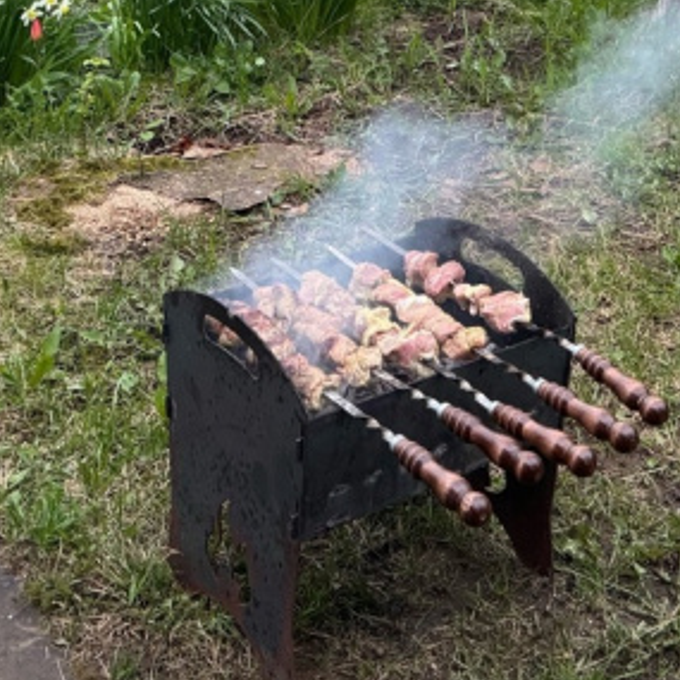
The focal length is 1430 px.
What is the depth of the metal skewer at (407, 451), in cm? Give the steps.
Edge pixels: (332, 392), (488, 520)
Real size ≈ 28.6 cm
Size in pixels = √((488 - 332)² + (520 - 392)²) = 202 px
Distance = focal length · real size / size in pixels = 1430 · 28.6 / 202 = 202.5 cm
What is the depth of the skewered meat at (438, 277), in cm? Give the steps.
Edge pixels: (404, 273), (465, 273)
Real size ≈ 11.4 cm
Size in pixels = 465 - 404 = 61 px
Distance = focal length · real size / size in pixels = 1430 · 11.4 / 61 = 267.2 cm
